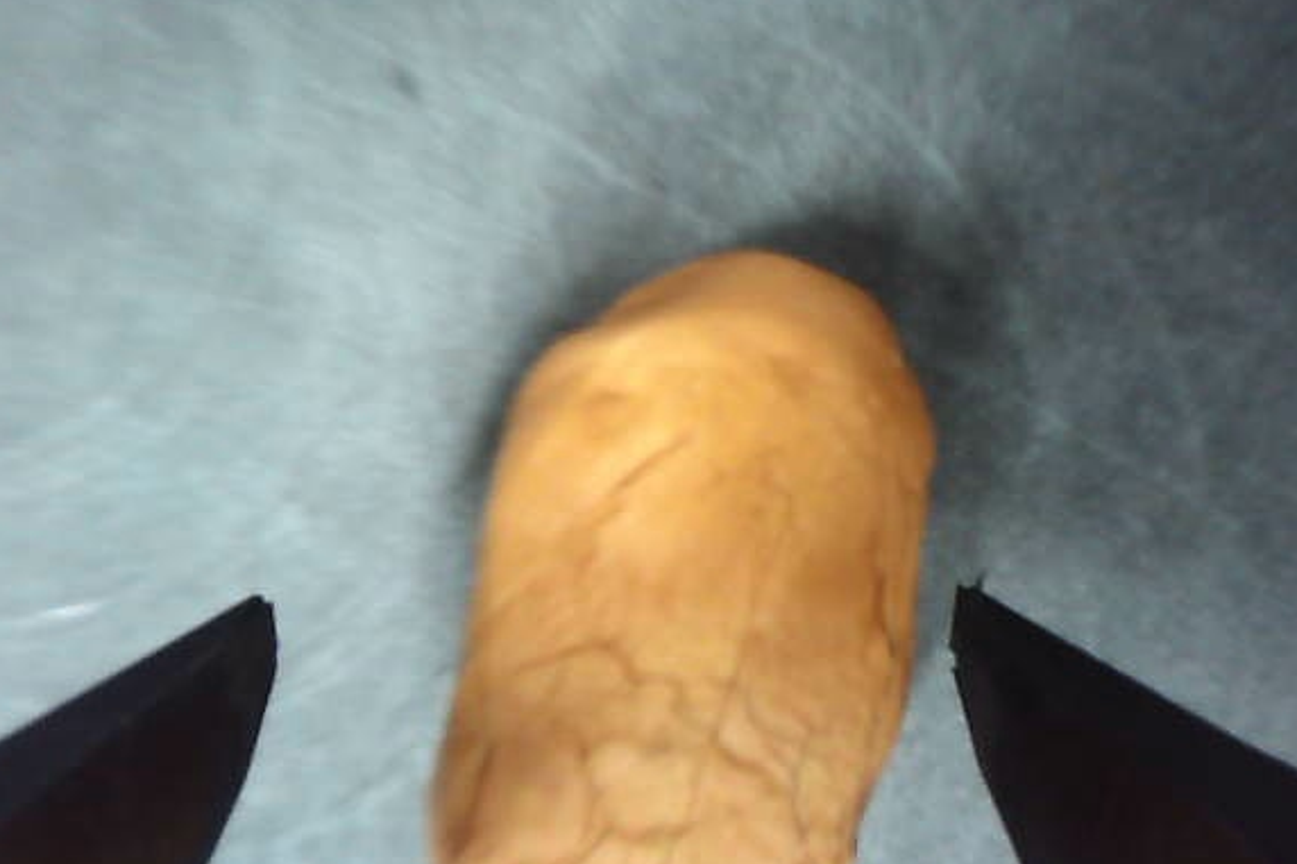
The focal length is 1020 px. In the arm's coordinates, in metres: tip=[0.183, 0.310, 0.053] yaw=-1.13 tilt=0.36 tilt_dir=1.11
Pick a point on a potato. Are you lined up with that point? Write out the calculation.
Potato: at (694, 602)
Spot straight below the gripper: (618, 627)
Error right in the picture ≈ 0.011 m
Error up in the picture ≈ 0.010 m
Picture right, in the arm's axes = (cos(yaw), sin(yaw)) = (cos(-1.13), sin(-1.13)) = (0.427, -0.904)
Picture up, in the arm's axes = (-sin(yaw), cos(yaw)) = (0.904, 0.427)
Move = error right · picture right + error up · picture up = 0.011 · (0.427, -0.904) + 0.010 · (0.904, 0.427) = (0.014, -0.006) m
Target = tip + move = (0.183, 0.310) + (0.014, -0.006) = (0.197, 0.304) m
Distance to move = √(0.014² + (-0.006)²) = 0.015 m
Lined up (within 0.02 m)? 0.015 < 0.02, so yes
